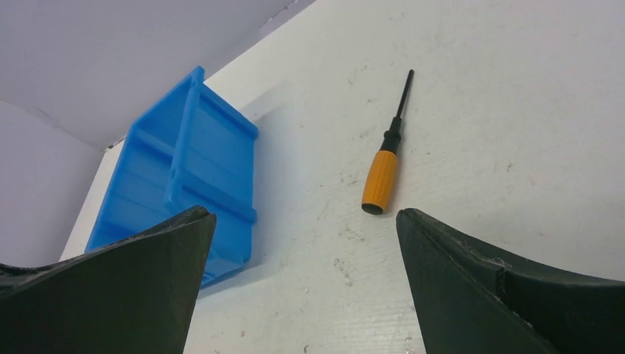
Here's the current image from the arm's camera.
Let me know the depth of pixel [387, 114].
321 mm.
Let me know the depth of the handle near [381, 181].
265 mm.
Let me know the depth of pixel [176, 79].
739 mm.
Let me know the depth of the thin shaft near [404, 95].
315 mm.
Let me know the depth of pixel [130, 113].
824 mm.
